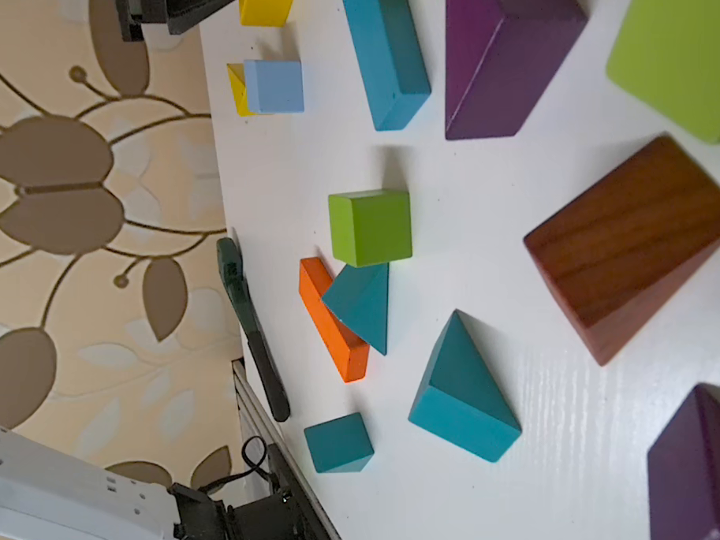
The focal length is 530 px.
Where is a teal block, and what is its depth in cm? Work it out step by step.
Location: (354, 296)
Edges: (326, 307), (387, 308)
Span in pixels = √((387 − 326)² + (308 − 307)²) = 61 px
Real span ≈ 3.4 cm
Depth = focal length × real span ÷ span in pixels = 530 × 3.4 ÷ 61 = 29.5 cm
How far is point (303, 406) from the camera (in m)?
0.488
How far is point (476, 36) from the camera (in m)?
0.141
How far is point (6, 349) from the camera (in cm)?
68.4
